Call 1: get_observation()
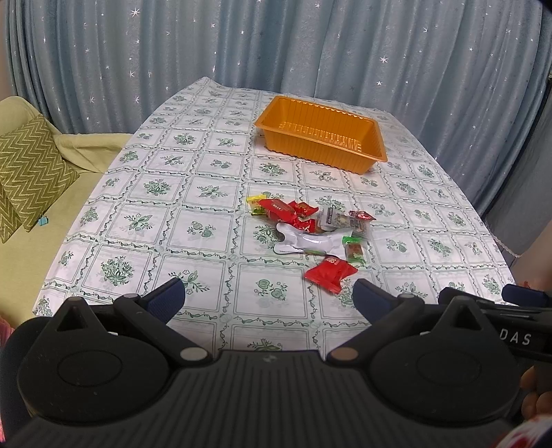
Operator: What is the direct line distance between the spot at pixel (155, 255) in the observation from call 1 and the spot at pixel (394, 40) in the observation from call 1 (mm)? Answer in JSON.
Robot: {"value_mm": 1032}
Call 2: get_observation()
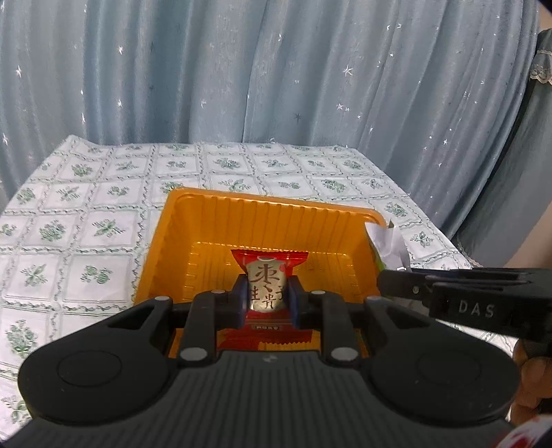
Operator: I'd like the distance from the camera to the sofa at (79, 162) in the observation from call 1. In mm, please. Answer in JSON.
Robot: {"value_mm": 924}
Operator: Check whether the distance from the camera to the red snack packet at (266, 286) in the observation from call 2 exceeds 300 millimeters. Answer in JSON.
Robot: {"value": false}
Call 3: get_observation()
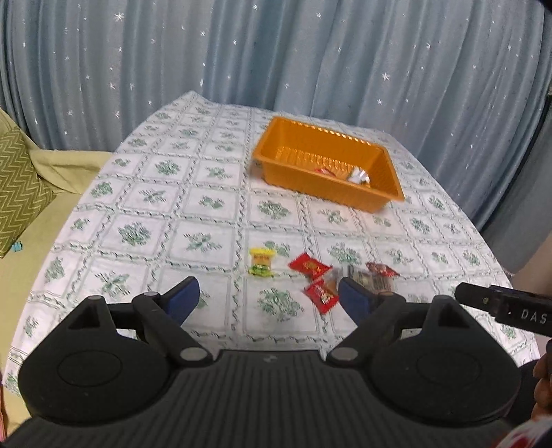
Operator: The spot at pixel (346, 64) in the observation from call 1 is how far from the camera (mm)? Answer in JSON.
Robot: {"value_mm": 852}
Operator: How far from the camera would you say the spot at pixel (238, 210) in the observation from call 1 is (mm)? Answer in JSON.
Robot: {"value_mm": 400}
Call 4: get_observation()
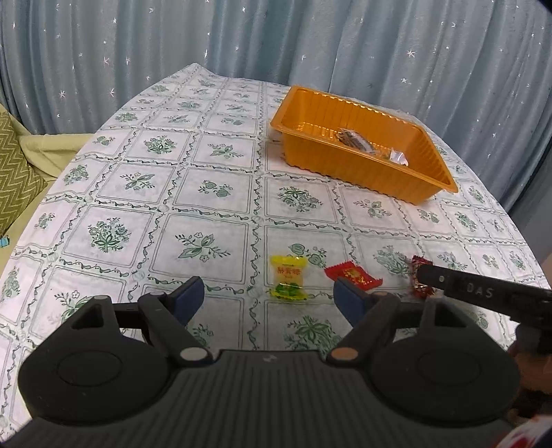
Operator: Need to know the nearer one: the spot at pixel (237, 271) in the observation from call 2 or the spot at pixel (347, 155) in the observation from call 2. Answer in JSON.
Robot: {"value": "spot at pixel (237, 271) in the observation from call 2"}
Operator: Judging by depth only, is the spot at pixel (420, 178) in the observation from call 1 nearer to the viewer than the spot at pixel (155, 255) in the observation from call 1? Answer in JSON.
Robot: {"value": false}
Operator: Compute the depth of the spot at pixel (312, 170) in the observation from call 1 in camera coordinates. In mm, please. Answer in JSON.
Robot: {"value_mm": 512}
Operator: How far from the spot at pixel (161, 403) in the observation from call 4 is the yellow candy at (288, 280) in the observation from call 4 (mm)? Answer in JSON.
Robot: {"value_mm": 177}
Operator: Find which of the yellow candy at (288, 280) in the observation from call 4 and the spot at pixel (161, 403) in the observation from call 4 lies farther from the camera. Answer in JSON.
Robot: {"value": "yellow candy at (288, 280) in the observation from call 4"}
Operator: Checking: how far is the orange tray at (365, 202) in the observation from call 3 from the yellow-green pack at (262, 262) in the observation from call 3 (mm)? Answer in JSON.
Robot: {"value_mm": 231}
